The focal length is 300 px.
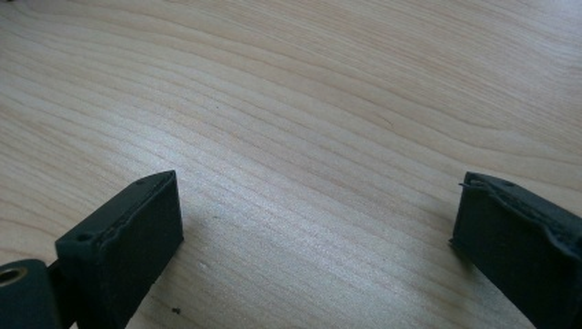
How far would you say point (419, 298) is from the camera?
0.292ft

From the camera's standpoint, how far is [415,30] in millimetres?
141

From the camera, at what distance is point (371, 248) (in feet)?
0.313

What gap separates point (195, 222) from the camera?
10.0 centimetres

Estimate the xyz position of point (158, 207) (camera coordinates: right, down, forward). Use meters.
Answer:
(-0.032, 0.011, 0.073)

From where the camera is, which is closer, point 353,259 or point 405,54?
point 353,259

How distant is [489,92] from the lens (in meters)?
0.124

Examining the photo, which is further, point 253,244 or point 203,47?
point 203,47

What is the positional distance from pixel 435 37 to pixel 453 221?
0.292 feet

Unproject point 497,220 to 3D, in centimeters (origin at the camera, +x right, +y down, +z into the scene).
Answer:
(4.7, 1.3, 6.7)

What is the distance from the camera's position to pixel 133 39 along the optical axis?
14.0 centimetres

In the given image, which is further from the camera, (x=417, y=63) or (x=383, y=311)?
(x=417, y=63)

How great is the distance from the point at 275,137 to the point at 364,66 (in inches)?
2.08

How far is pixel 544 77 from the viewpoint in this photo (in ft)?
0.418

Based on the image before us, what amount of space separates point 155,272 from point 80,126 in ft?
0.260

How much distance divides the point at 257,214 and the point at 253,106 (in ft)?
0.150

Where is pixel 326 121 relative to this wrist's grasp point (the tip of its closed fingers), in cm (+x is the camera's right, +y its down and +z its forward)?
(0.5, -2.3, 0.5)

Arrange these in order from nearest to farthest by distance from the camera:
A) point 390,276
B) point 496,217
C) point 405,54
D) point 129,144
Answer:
point 496,217, point 390,276, point 129,144, point 405,54

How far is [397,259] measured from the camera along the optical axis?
3.70 inches

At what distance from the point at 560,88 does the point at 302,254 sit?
0.423 ft

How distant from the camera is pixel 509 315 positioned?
0.285 feet

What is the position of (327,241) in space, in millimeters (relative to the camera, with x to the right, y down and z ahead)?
(12, 25, 97)

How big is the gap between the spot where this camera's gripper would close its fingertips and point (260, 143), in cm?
2.5

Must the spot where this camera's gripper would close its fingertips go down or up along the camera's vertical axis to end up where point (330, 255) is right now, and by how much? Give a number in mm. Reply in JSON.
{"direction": "down", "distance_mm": 23}

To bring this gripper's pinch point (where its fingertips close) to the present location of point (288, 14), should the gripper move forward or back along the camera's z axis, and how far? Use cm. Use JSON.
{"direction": "forward", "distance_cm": 3.4}

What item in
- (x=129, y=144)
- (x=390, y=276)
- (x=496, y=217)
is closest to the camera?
(x=496, y=217)

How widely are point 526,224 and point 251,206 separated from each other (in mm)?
74
